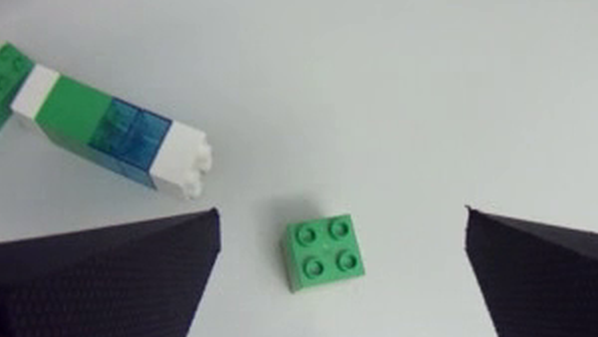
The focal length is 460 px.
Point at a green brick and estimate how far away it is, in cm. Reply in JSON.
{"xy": [319, 240], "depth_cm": 20.7}
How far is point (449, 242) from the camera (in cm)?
26.0
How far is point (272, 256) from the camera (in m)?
0.233
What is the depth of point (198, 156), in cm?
22.2
